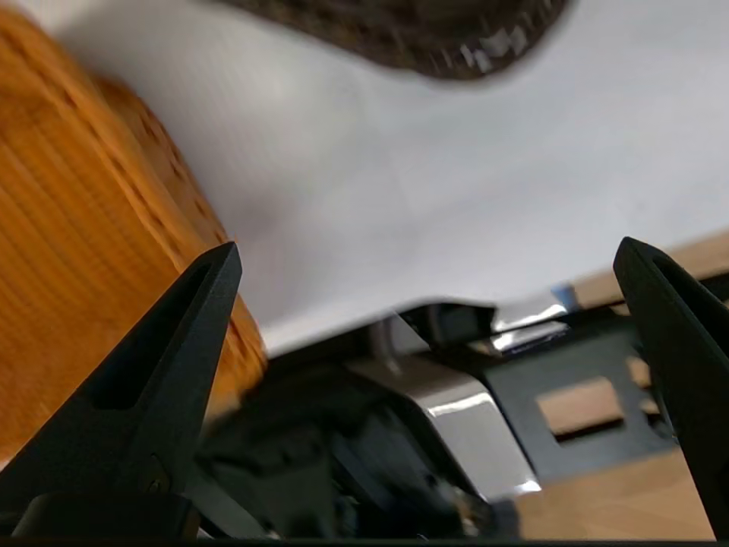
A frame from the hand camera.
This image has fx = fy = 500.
distant one of point x=711, y=158, point x=714, y=481:
point x=711, y=158
point x=499, y=205 distance to camera:
301 mm
point x=499, y=205 distance from point x=569, y=83:
77 mm
camera-to-point x=689, y=175 distance:
305 mm
camera depth of point x=477, y=178:
292 mm
depth at point x=197, y=100:
267 mm
point x=569, y=83 observed depth:
272 mm
